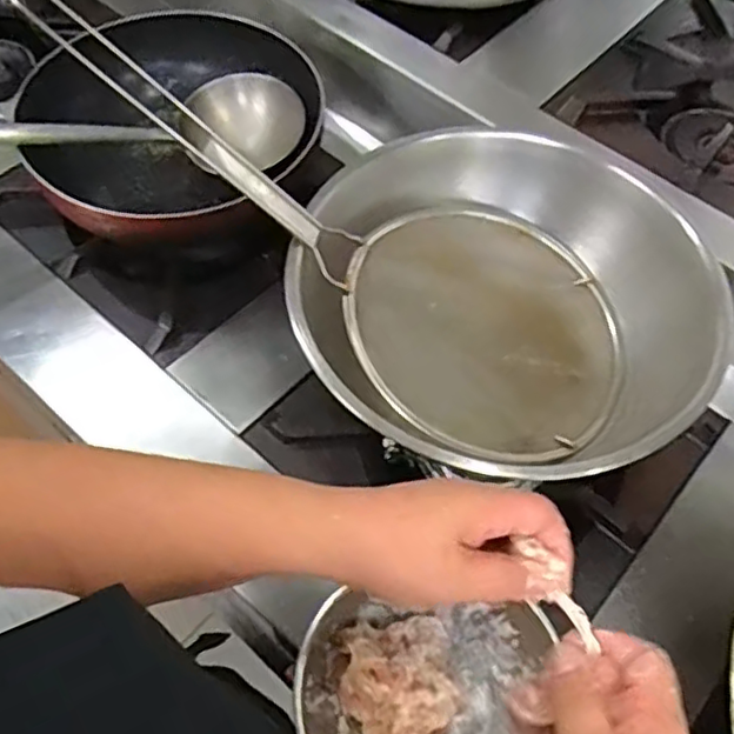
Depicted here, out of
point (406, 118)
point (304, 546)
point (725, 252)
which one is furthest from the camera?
point (406, 118)

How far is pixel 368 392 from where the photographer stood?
564mm

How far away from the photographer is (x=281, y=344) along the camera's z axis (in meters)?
0.673

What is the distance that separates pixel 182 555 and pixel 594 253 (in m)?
0.415

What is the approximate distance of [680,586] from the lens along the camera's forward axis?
0.578 m

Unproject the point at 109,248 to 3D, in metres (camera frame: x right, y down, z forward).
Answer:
(-0.239, -0.110, 0.693)

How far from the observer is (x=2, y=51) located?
93.5cm

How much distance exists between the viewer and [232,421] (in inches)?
24.98

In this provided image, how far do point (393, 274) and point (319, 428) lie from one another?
14.3cm

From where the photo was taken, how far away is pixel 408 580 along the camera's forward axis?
0.348 meters

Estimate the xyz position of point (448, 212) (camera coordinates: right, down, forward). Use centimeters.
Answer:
(7.2, -13.7, 65.9)

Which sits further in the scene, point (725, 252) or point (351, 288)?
point (725, 252)

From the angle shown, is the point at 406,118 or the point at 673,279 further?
the point at 406,118

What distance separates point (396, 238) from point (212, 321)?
0.612ft

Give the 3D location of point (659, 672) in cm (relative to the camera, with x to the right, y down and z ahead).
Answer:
(13.6, 14.2, 35.0)

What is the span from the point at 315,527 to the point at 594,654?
0.492ft

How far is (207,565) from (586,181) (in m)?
0.409

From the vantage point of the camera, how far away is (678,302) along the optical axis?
1.808 feet

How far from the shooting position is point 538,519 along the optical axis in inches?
14.72

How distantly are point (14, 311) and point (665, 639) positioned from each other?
2.015ft

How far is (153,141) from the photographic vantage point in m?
0.712

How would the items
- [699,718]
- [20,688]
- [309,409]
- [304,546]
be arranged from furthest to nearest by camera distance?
[309,409], [699,718], [304,546], [20,688]
